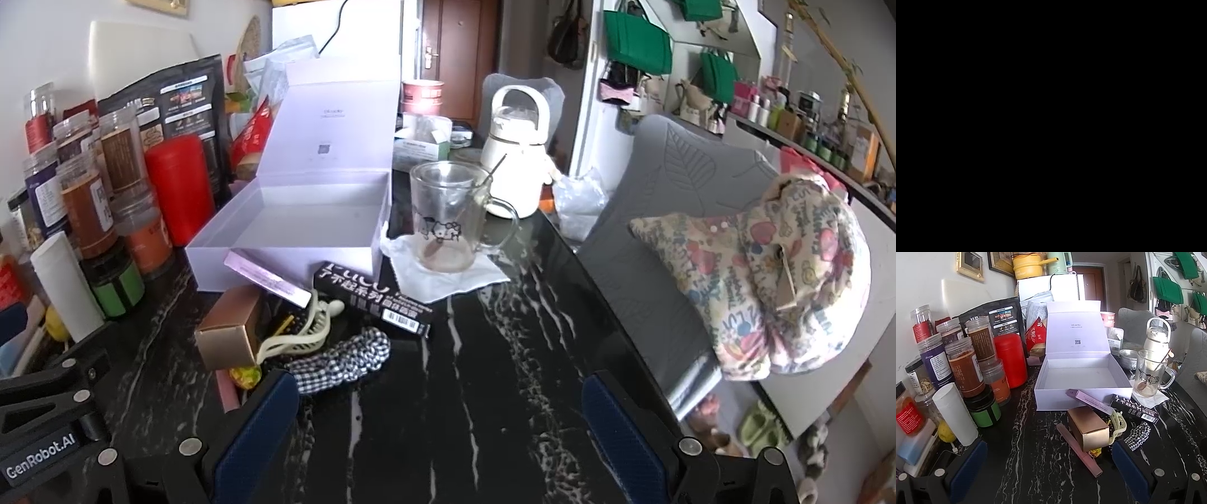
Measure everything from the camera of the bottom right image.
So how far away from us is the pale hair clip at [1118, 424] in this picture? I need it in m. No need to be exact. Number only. 0.25
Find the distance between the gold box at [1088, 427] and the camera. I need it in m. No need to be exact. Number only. 0.21
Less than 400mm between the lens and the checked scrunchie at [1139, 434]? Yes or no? Yes.
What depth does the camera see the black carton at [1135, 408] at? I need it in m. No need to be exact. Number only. 0.28
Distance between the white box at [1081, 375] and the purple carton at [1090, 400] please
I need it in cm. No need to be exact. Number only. 21
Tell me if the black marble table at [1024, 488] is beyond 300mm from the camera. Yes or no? No.
